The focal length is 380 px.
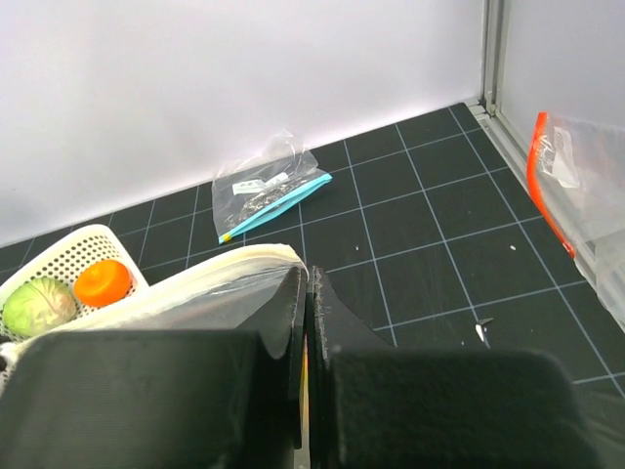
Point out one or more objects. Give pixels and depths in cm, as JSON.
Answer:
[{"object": "pale green vegetable", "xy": [37, 305], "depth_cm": 59.9}, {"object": "orange fruit", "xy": [103, 281], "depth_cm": 62.2}]

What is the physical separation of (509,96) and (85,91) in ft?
2.47

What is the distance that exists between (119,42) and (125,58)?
0.082ft

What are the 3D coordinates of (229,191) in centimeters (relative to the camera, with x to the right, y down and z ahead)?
(-15.8, -7.9, 72.2)

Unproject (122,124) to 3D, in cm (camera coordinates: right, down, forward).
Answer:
(-36.1, -20.7, 71.6)

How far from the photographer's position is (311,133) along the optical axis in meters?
0.77

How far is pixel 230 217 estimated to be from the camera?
69.2 cm

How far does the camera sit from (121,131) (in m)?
0.73

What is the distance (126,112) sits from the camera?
0.70m

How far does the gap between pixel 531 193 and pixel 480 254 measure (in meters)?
0.14

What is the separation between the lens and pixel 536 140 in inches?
23.53

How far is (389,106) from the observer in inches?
29.41

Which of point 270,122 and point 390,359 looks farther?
point 270,122

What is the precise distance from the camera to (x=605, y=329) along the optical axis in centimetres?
42.2

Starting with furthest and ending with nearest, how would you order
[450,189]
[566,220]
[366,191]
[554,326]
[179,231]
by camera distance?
[179,231], [366,191], [450,189], [566,220], [554,326]

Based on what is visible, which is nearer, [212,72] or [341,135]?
[212,72]

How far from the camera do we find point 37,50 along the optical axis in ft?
2.00

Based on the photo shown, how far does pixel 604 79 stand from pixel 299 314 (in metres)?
0.52
